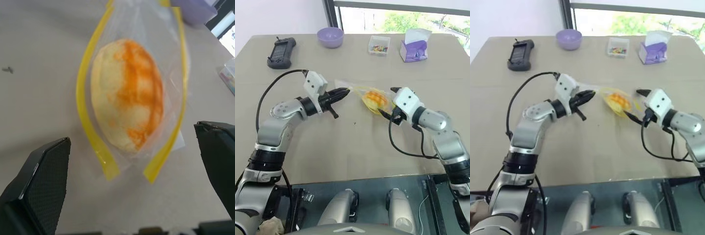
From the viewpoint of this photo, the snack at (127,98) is 14.0 cm away.
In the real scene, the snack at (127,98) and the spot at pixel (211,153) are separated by 7.2 cm, point to point.
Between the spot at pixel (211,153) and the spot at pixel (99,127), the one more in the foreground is the spot at pixel (211,153).
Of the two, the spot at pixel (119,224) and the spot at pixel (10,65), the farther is the spot at pixel (10,65).
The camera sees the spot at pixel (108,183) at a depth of 15.0 cm.
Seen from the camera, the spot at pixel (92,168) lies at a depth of 14.9 cm.
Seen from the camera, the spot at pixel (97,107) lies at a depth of 14.8 cm.
